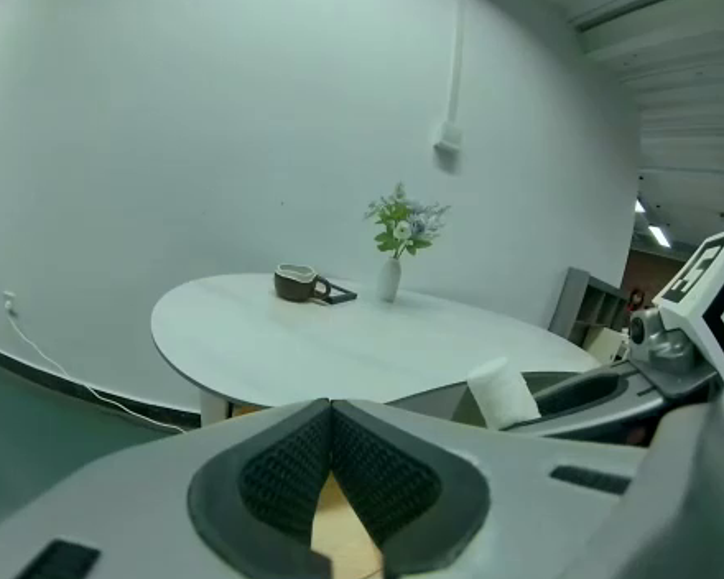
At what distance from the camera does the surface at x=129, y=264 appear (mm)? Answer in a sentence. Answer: The distance between the lens and the surface at x=129, y=264 is 621 mm.
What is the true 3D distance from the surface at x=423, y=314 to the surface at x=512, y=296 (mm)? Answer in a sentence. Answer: A string stretched from the surface at x=423, y=314 to the surface at x=512, y=296 would measure 716 mm.
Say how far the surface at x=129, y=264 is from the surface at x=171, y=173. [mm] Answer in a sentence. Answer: The segment joining the surface at x=129, y=264 and the surface at x=171, y=173 has a length of 346 mm.
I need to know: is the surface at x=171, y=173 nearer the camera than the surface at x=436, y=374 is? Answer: no
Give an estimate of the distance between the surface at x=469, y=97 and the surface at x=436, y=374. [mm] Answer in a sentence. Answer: The actual distance between the surface at x=469, y=97 and the surface at x=436, y=374 is close to 1036 mm.
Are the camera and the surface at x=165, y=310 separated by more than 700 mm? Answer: no
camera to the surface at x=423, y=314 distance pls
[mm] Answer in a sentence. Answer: Relative to the camera, the surface at x=423, y=314 sits at a depth of 703 mm.
